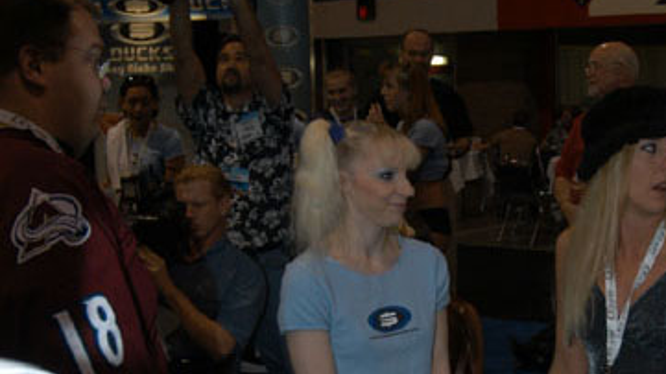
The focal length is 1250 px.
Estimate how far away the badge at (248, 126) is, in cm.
507.0
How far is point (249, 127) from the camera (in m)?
5.064
